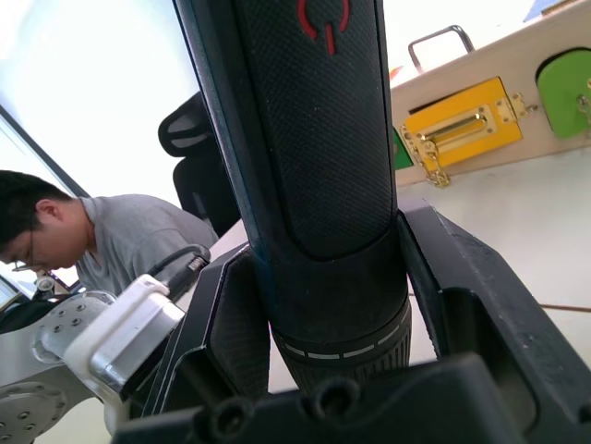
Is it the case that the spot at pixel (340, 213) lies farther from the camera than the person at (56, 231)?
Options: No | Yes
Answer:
No
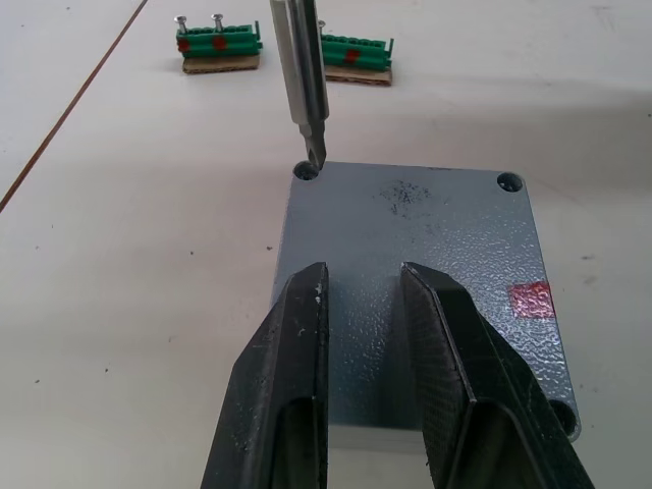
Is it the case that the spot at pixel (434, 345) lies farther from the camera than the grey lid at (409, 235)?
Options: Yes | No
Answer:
No
